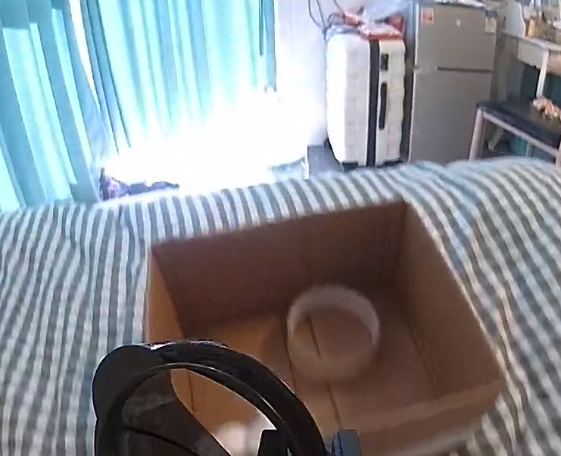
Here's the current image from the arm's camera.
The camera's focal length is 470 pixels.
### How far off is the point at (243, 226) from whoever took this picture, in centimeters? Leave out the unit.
37.2

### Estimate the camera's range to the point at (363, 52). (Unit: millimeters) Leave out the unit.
1824

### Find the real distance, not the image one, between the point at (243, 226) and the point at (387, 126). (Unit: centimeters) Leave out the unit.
176.6

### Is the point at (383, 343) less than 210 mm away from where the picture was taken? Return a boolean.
False

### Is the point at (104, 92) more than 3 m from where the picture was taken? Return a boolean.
False

